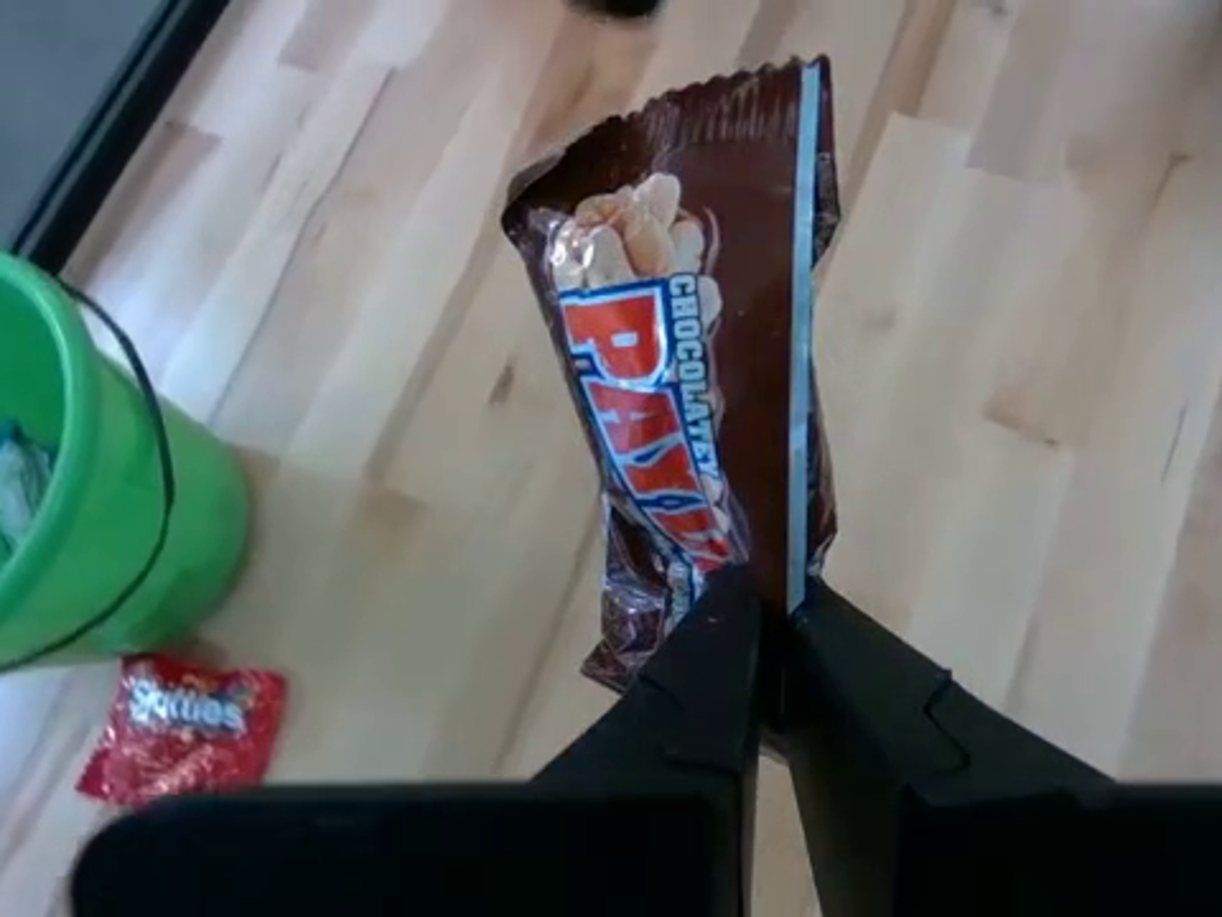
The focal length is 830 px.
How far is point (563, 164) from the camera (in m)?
0.095
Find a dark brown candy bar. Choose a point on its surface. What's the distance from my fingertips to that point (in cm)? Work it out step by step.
Where the fingertips would meet: at (771, 610), depth ≈ 11.0 cm
Dark brown candy bar: at (673, 217), depth ≈ 9.1 cm
Forward = object depth - fingertip depth = 9.1 - 11.0 = -1.9 cm
Right of the fingertips ≈ -1.2 cm
Down from the fingertips ≈ -4.7 cm
Distance = √(forward² + right² + down²) = √((-1.9)² + (-1.2)² + (-4.7)²) = 5.2 cm
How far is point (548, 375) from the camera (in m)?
0.397
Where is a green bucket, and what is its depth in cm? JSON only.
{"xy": [118, 569], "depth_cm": 29.9}
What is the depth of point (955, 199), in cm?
39.4
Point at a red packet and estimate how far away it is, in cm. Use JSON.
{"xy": [187, 742], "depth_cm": 36.2}
